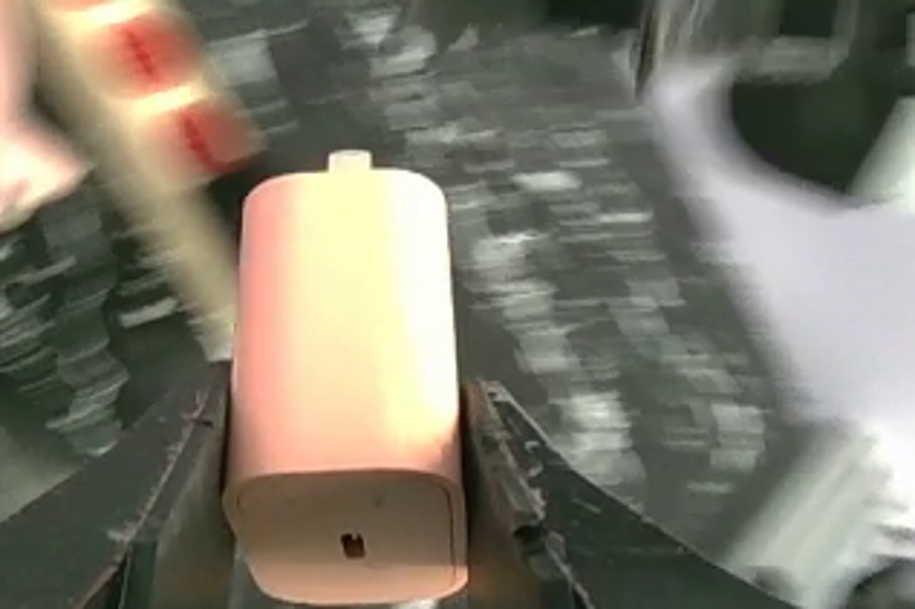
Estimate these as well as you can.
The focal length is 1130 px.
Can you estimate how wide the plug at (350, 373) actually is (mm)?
26 mm

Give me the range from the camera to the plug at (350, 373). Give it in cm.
12.8 cm

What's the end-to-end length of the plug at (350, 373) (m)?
0.059 m

